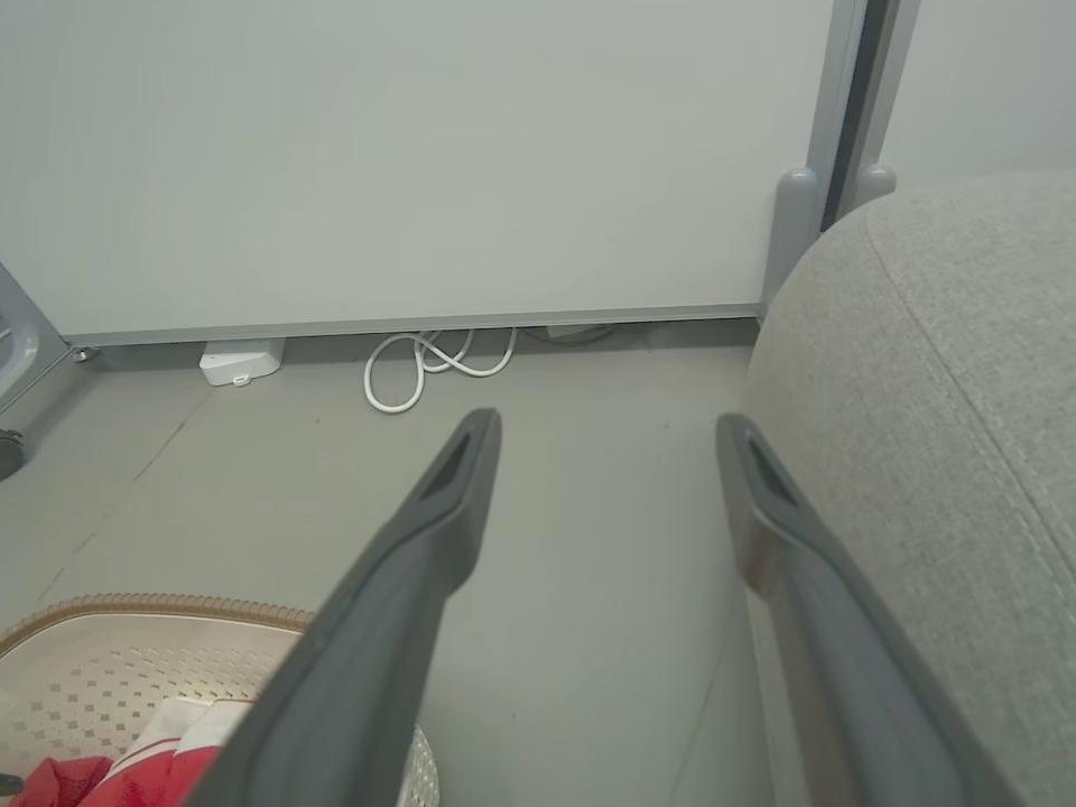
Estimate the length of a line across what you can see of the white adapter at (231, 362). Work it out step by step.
Physical span ~ 10.3 cm
Endpoints: (198, 364), (280, 361)
Span in pixels = sqrt((280 - 198)**2 + (364 - 361)**2) = 82 px
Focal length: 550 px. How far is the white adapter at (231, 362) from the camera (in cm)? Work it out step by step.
Depth = focal length * physical span / span in pixels = 550 * 10.3 / 82 = 69.1 cm
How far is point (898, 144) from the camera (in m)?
0.542
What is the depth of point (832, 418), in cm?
22.8
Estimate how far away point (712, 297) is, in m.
0.665
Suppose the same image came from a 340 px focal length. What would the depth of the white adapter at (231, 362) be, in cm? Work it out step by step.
Depth = focal length * physical span / span in pixels = 340 * 10.3 / 82 = 42.7 cm
